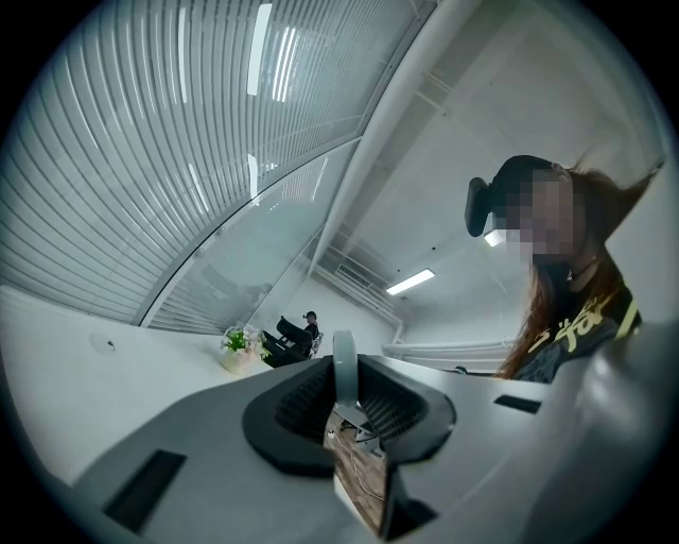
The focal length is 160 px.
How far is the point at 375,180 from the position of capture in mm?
2215

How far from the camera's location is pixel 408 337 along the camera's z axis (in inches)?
143.92

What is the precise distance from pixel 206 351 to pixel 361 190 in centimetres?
273.3

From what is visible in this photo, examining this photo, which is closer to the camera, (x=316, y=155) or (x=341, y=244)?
(x=316, y=155)

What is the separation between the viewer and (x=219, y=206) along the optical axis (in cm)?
38.8

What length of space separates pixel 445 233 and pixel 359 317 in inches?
104.28

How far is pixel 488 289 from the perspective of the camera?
2.389 metres

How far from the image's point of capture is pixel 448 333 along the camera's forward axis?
2.713 m

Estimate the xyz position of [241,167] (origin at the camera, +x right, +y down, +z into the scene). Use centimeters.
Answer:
(-29.1, -31.3, 37.3)

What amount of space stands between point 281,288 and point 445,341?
10.057 ft

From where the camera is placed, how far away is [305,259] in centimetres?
216.3

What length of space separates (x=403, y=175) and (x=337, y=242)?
207.5 centimetres

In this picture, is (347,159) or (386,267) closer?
(347,159)

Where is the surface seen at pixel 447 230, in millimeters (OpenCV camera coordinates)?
(1647, -687, 2169)

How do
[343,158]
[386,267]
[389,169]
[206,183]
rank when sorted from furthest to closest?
1. [386,267]
2. [389,169]
3. [343,158]
4. [206,183]

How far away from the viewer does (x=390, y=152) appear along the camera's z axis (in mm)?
1791

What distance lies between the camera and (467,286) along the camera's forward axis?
8.712 feet

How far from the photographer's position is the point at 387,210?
96.22 inches

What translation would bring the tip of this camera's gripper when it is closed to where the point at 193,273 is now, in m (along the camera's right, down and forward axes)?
(-0.492, -0.056, 0.308)

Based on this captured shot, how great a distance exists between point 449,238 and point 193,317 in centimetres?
301.6

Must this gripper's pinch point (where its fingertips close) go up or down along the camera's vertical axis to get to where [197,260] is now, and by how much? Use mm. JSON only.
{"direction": "up", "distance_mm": 97}

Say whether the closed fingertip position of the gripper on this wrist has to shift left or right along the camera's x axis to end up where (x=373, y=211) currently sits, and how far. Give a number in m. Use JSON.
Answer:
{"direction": "right", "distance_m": 0.553}

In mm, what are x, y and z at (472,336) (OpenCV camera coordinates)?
(2261, 1063, 2189)

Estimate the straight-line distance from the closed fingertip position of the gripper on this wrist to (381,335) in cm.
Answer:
419.7

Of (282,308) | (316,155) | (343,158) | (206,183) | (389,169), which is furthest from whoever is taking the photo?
(282,308)

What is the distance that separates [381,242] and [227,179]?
2913mm
